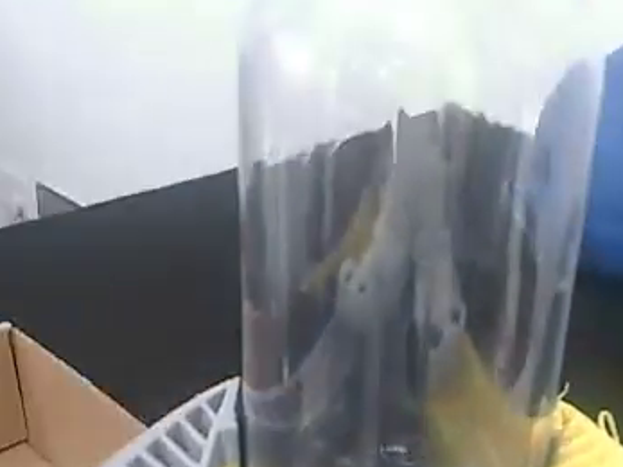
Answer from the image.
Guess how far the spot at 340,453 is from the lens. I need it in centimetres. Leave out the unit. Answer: 10.5
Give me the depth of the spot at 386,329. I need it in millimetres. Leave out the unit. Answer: 98
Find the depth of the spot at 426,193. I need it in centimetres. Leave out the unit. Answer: 9.3
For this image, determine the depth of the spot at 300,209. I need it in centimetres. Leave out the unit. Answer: 9.8
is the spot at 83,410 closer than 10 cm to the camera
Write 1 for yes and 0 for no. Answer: 0
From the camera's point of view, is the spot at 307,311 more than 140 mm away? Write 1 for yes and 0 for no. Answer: 0
